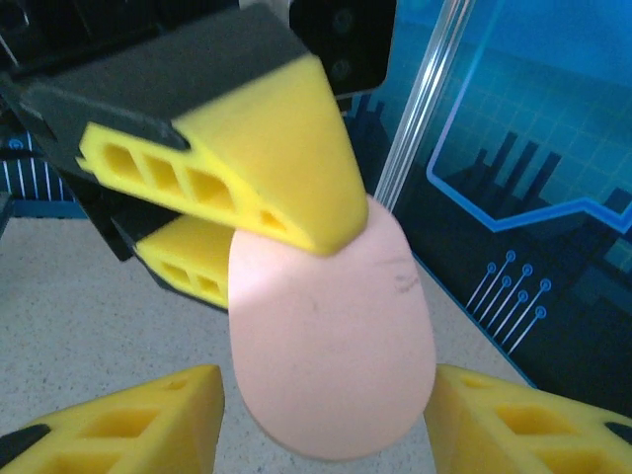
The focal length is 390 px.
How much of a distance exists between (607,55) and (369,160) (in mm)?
455

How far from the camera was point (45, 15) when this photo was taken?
9.7cm

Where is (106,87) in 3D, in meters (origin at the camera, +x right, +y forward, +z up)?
(-0.041, 0.074, 0.030)

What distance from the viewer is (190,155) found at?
71mm

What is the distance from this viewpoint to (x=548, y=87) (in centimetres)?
58.8

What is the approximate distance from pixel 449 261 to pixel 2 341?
701 mm

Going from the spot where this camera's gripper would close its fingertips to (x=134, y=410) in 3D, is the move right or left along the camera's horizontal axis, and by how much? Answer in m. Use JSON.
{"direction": "left", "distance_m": 0.035}

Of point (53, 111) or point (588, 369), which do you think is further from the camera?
point (588, 369)

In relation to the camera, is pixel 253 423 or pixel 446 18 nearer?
pixel 253 423

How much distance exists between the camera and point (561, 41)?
570 millimetres

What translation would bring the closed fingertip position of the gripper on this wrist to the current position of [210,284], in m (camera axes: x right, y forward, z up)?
(-0.032, 0.017, 0.022)

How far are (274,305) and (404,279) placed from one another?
2.7 cm

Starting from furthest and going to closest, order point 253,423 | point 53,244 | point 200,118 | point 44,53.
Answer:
point 53,244, point 253,423, point 44,53, point 200,118

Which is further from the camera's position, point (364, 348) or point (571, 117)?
point (571, 117)

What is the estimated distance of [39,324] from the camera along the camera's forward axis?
0.45 metres

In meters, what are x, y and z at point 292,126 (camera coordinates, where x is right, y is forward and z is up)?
(-0.005, 0.074, 0.022)

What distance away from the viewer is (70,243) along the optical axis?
0.58 metres

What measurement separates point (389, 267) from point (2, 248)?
0.64m

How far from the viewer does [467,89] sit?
73.2cm

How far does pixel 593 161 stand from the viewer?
1.728 feet

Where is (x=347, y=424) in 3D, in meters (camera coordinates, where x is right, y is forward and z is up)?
(0.005, 0.070, -0.033)

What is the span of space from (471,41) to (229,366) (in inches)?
27.93

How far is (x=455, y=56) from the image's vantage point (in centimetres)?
75.8

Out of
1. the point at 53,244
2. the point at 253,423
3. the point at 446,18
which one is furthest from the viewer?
the point at 446,18

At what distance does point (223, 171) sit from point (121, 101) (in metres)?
0.02

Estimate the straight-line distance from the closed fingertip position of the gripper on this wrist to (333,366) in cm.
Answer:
2.4

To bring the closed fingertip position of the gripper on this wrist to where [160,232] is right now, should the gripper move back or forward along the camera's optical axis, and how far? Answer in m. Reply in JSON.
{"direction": "forward", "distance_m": 0.021}
